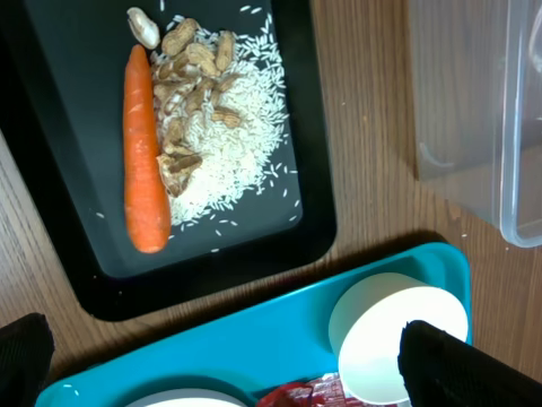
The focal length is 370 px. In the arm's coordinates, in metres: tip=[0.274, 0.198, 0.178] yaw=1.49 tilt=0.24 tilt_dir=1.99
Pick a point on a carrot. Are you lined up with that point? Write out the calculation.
Carrot: at (147, 198)
Spot straight below the gripper: (174, 176)
Offset right in the picture ~ -0.018 m
Offset up in the picture ~ -0.014 m
Picture right, in the arm's axes = (cos(yaw), sin(yaw)) = (cos(1.49), sin(1.49)) = (0.081, 0.997)
Picture up, in the arm's axes = (-sin(yaw), cos(yaw)) = (-0.997, 0.081)
Move = offset right * picture right + offset up * picture up = -0.018 * (0.081, 0.997) + (-0.014) * (-0.997, 0.081) = (0.013, -0.019) m
Goal = tip + move = (0.274, 0.198) + (0.013, -0.019) = (0.287, 0.179) m
Distance to move = sqrt(0.013**2 + (-0.019)**2) = 0.023 m
Lined up (within 0.02 m)? 0.023 >= 0.02, so no
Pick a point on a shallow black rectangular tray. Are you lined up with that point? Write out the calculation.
Shallow black rectangular tray: at (46, 46)
Spot straight below the gripper: (174, 176)
Offset right in the picture ~ -0.074 m
Offset up in the picture ~ 0.078 m
Picture right, in the arm's axes = (cos(yaw), sin(yaw)) = (cos(1.49), sin(1.49)) = (0.081, 0.997)
Picture up, in the arm's axes = (-sin(yaw), cos(yaw)) = (-0.997, 0.081)
Move = offset right * picture right + offset up * picture up = -0.074 * (0.081, 0.997) + 0.078 * (-0.997, 0.081) = (-0.084, -0.067) m
Goal = tip + move = (0.274, 0.198) + (-0.084, -0.067) = (0.190, 0.131) m
Distance to move = sqrt((-0.084)**2 + (-0.067)**2) = 0.107 m
Lined up (within 0.02 m)? 0.107 >= 0.02, so no
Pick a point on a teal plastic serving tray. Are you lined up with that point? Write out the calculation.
Teal plastic serving tray: at (260, 349)
Spot straight below the gripper: (174, 176)
Offset right in the picture ~ 0.076 m
Offset up in the picture ~ -0.177 m
Picture right, in the arm's axes = (cos(yaw), sin(yaw)) = (cos(1.49), sin(1.49)) = (0.081, 0.997)
Picture up, in the arm's axes = (-sin(yaw), cos(yaw)) = (-0.997, 0.081)
Move = offset right * picture right + offset up * picture up = 0.076 * (0.081, 0.997) + (-0.177) * (-0.997, 0.081) = (0.183, 0.061) m
Goal = tip + move = (0.274, 0.198) + (0.183, 0.061) = (0.457, 0.259) m
Distance to move = sqrt(0.183**2 + 0.061**2) = 0.193 m
Lined up (within 0.02 m)? 0.193 >= 0.02, so no
